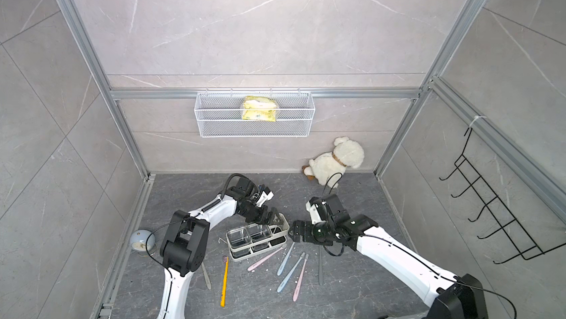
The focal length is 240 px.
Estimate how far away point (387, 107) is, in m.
1.005
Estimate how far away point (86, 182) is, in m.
0.837
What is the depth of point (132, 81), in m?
0.918
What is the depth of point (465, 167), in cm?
77.4
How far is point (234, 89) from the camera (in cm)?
93.1
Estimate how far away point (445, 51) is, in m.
0.821
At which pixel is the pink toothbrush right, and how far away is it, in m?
(298, 283), 0.876 m
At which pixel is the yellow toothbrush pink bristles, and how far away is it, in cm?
(222, 303), 83.2 cm
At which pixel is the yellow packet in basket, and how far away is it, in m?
(257, 108), 0.891 m
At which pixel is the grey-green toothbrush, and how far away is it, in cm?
(206, 275), 89.4 cm
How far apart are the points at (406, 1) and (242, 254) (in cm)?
97.1
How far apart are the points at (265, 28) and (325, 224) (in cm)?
64.0
